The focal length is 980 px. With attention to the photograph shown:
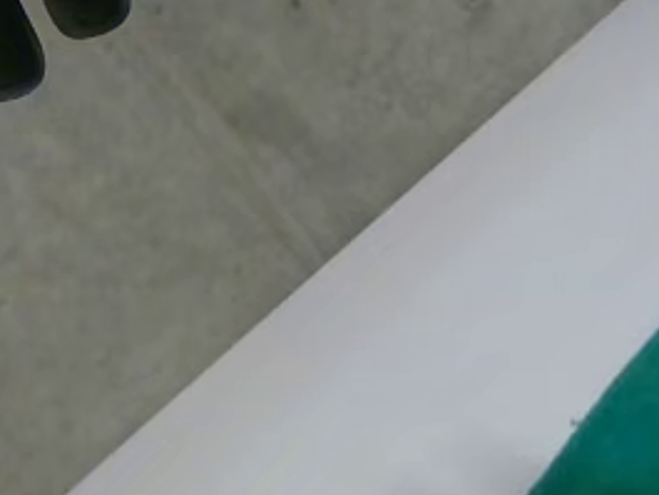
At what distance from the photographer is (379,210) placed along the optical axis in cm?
69.9

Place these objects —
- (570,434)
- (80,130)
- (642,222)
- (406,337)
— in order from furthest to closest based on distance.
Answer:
1. (80,130)
2. (406,337)
3. (642,222)
4. (570,434)

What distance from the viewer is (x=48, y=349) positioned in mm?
634

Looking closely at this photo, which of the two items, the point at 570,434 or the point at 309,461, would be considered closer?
the point at 570,434

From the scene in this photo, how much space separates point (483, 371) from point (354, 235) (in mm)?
302

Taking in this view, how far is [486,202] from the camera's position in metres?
0.564

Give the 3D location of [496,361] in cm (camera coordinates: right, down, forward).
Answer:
(6.9, 4.8, 40.3)

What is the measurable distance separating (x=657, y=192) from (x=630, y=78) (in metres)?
0.176

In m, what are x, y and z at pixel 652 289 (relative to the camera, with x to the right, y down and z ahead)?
(0.122, 0.016, 0.366)

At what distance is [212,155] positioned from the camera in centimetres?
66.0

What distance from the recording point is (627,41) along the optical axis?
0.654 meters

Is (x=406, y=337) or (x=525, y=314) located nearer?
(x=525, y=314)

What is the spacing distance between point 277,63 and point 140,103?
0.319ft

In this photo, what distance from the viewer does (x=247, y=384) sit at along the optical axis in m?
0.585

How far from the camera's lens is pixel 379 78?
0.695m

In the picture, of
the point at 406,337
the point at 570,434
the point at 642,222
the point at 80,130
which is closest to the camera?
the point at 570,434

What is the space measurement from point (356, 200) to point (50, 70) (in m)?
0.222

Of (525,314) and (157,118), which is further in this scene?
(157,118)

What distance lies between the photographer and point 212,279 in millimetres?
665

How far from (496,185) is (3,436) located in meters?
0.350

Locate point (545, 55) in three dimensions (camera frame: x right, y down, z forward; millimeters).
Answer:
(163, -144, 734)

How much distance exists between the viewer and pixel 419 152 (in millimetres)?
706

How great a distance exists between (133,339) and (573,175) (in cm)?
31.1
